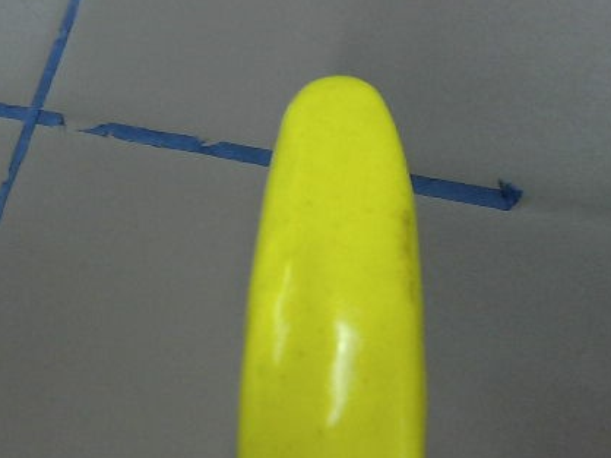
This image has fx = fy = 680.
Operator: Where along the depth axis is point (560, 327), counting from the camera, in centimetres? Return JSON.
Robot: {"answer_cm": 32.7}
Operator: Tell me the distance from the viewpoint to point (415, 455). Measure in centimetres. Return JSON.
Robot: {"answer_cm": 12.6}
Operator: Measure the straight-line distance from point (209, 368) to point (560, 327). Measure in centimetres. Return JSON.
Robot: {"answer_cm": 17.8}
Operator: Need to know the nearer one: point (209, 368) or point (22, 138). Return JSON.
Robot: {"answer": "point (209, 368)"}
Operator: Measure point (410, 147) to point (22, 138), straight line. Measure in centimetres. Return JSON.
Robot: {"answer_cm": 25.4}
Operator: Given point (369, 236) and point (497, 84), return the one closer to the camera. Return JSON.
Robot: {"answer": "point (369, 236)"}
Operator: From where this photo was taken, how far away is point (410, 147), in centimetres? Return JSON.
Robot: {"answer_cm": 37.0}
